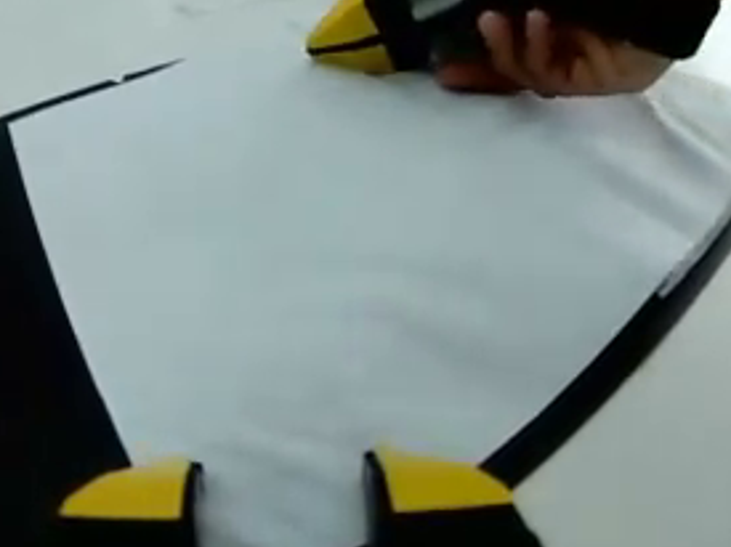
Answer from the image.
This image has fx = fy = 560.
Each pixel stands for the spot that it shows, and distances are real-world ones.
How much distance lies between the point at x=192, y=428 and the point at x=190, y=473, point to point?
2.8 cm

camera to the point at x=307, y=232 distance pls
19.3 cm

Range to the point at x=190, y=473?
10.7 cm

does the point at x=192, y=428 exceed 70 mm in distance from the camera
yes

